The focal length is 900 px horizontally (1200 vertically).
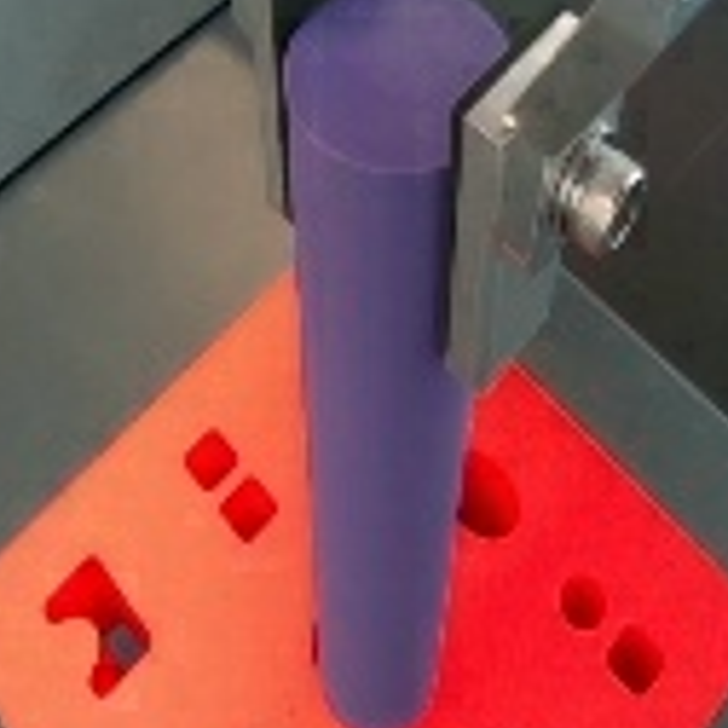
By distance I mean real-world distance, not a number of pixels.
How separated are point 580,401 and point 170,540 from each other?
20.3 centimetres

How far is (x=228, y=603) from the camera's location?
0.34m

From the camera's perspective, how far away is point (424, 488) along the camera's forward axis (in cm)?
16.5

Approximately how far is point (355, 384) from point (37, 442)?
0.32 m

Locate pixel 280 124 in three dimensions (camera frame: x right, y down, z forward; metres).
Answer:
(-0.013, -0.027, 0.140)

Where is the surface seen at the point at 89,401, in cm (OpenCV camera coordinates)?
(-13.2, 1.4, 43.3)

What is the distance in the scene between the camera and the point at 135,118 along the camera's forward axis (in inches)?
20.18

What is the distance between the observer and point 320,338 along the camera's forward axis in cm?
14.4

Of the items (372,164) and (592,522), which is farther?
(592,522)

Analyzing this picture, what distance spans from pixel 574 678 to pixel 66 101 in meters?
0.36

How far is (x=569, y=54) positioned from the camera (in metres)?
0.11

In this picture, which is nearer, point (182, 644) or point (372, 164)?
point (372, 164)

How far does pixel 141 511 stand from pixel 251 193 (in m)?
0.17

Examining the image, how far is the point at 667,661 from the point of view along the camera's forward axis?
328mm

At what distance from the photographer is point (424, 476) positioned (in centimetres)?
16.3

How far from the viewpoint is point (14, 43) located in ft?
1.63

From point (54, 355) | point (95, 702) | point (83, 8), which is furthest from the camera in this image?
point (83, 8)

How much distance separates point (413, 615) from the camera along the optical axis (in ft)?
0.64

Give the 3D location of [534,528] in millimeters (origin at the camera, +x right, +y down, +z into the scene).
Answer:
(67, 49, 353)

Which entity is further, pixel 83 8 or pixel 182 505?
pixel 83 8

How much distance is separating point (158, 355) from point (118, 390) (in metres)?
0.02

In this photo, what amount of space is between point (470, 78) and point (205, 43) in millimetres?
439

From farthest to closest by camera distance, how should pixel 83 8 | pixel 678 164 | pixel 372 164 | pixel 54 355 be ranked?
pixel 83 8 → pixel 54 355 → pixel 678 164 → pixel 372 164
